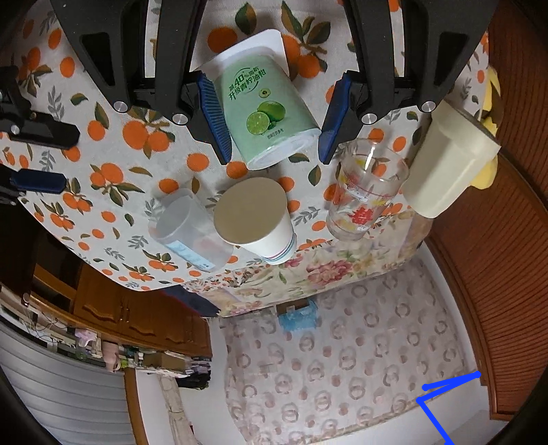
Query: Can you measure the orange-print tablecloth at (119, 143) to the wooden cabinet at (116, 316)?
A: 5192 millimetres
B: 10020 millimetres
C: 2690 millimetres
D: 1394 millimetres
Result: D
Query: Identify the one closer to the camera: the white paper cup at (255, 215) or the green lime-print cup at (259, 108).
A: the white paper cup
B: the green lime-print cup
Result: B
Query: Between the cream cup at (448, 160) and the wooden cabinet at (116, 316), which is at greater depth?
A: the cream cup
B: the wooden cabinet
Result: B
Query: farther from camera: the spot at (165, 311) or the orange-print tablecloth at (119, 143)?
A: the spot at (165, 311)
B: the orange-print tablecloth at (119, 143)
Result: A
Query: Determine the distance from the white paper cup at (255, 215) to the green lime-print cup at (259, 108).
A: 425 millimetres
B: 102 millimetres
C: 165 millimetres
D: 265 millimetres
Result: B
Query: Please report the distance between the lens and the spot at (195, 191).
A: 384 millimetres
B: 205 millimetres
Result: B
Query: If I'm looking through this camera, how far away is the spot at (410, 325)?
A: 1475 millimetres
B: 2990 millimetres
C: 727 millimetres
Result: A
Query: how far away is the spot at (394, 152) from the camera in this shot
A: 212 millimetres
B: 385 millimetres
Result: A
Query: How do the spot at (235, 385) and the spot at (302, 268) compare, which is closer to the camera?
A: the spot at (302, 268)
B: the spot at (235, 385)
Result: A
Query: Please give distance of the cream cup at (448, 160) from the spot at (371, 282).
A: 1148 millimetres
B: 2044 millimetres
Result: B
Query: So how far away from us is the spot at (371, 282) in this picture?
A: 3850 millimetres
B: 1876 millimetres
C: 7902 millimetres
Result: B
